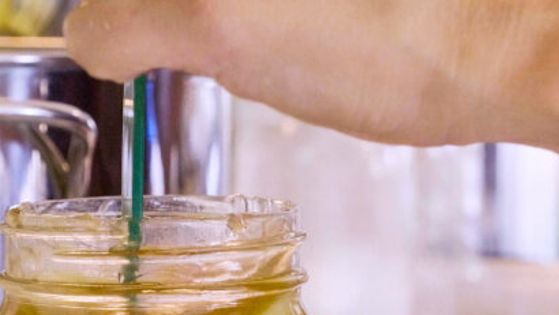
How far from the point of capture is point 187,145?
1.49ft

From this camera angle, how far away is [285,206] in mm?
343

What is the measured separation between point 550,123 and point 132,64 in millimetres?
122

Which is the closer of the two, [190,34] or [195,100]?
[190,34]

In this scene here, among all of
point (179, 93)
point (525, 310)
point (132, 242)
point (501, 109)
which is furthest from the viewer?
point (525, 310)

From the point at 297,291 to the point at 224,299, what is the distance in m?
0.04

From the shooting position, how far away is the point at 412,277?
88 cm

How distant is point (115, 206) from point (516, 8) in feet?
0.40

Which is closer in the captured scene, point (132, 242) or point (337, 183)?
point (132, 242)

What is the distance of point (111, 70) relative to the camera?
34cm

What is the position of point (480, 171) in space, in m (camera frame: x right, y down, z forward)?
(0.22, 0.02, 1.43)

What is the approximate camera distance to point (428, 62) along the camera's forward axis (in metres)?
0.35

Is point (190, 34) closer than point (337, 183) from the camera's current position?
Yes

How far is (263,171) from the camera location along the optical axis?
89cm

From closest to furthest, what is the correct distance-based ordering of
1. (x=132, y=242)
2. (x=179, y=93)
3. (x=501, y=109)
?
(x=132, y=242)
(x=501, y=109)
(x=179, y=93)

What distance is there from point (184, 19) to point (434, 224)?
70 cm

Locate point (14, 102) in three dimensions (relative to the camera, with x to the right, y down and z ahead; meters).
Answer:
(-0.08, -0.02, 0.38)

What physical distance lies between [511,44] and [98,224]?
0.41 ft

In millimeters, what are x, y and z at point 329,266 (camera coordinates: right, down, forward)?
(33, 73, 856)

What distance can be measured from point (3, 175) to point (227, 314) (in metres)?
0.11

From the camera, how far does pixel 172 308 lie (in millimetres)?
305

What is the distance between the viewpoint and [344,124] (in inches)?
14.3

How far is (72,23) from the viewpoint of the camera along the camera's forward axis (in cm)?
34
